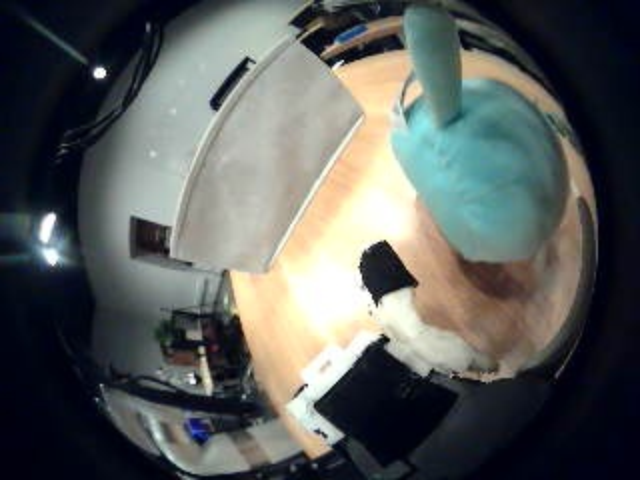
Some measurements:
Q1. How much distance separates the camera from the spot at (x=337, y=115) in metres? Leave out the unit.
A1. 0.170

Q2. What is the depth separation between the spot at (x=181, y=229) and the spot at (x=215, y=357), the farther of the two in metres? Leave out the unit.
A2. 1.274

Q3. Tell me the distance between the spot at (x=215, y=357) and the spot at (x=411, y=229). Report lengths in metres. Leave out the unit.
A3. 2.575

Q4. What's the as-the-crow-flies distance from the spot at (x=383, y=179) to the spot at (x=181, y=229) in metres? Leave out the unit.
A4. 0.243

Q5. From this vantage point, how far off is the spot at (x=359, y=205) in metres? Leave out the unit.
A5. 0.162

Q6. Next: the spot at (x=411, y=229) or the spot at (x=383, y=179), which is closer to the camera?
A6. spot at (x=411, y=229)

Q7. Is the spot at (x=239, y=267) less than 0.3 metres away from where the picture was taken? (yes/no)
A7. yes

